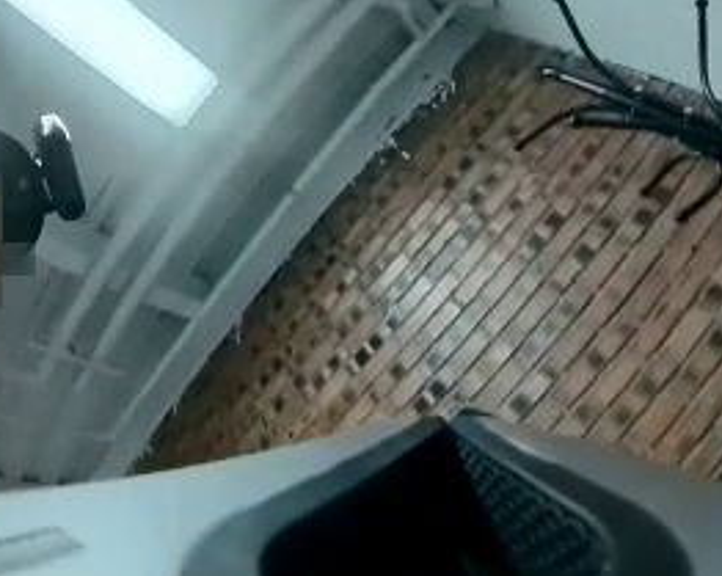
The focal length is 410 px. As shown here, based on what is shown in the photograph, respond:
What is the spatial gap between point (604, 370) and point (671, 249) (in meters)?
0.317

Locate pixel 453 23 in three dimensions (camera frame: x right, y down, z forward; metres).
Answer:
(0.362, -1.134, 1.525)

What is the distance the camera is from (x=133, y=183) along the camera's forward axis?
1641 millimetres

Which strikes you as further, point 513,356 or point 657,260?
point 513,356

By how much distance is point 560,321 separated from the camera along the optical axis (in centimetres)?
89.8

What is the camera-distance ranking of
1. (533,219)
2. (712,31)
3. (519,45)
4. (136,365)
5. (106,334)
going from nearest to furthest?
(712,31)
(533,219)
(519,45)
(106,334)
(136,365)

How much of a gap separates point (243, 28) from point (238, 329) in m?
1.179

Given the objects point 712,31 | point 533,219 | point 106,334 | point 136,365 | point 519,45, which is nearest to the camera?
point 712,31

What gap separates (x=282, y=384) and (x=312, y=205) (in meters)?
0.664

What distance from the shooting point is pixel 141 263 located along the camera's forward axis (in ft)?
5.516

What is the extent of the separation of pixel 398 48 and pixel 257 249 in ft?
3.736

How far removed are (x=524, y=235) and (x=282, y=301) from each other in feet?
3.029

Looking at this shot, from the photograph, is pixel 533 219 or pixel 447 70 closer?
pixel 533 219

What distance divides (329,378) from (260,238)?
0.593m

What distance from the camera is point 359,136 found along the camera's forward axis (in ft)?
5.271

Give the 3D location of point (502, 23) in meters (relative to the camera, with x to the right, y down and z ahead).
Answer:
(0.495, -0.972, 1.267)

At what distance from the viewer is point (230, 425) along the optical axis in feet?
5.049

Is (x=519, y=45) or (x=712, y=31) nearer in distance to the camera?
(x=712, y=31)

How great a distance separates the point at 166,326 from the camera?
2.031 meters

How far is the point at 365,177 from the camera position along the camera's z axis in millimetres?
1513

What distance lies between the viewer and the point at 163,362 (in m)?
1.731

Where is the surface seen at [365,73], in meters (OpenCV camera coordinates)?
(-0.009, -0.992, 1.780)

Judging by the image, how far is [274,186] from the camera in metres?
1.943
